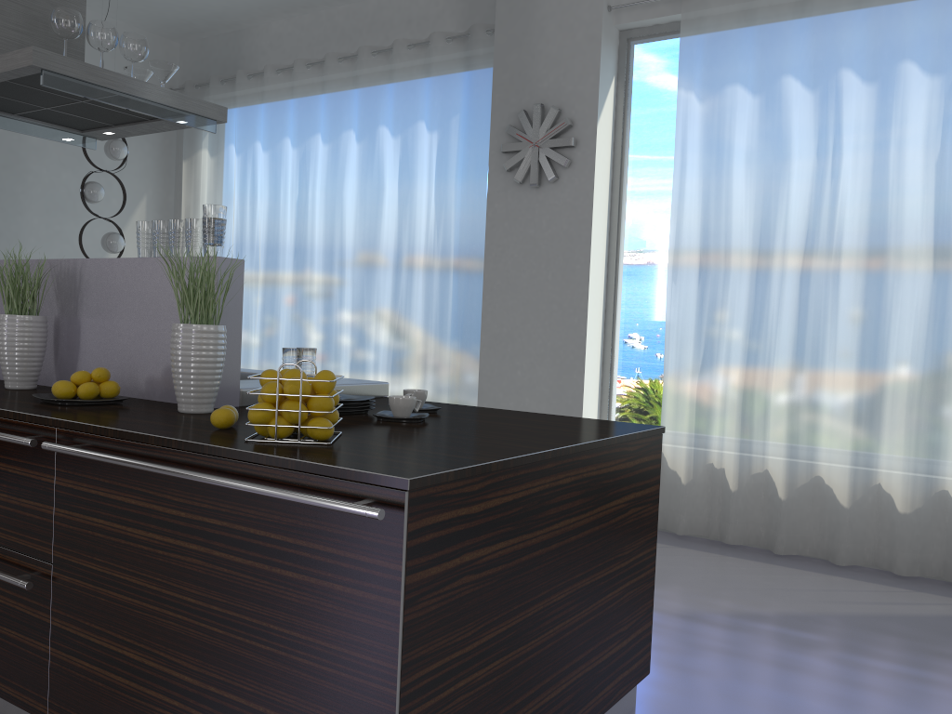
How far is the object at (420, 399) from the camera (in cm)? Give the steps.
Edges: (408, 388), (430, 413)
Actual size ≈ 10.6 cm
Apparent size = √((430 - 408)² + (413 - 388)²) = 33 px
Focal length ≈ 820 px
Depth = focal length × actual size / apparent size = 820 × 10.6 / 33 = 263.4 cm
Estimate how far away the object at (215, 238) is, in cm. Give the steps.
Edges: (214, 217), (214, 255)
Actual size ≈ 11.4 cm
Apparent size = 255 - 217 = 38 px
Depth = focal length × actual size / apparent size = 820 × 11.4 / 38 = 246.0 cm
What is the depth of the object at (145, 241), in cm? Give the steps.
Edges: (145, 220), (145, 257)
Actual size ≈ 11.9 cm
Apparent size = 257 - 220 = 37 px
Depth = focal length × actual size / apparent size = 820 × 11.9 / 37 = 263.7 cm
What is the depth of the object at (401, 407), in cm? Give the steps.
Edges: (375, 413), (428, 413)
Actual size ≈ 15.3 cm
Apparent size = 428 - 375 = 53 px
Depth = focal length × actual size / apparent size = 820 × 15.3 / 53 = 236.7 cm
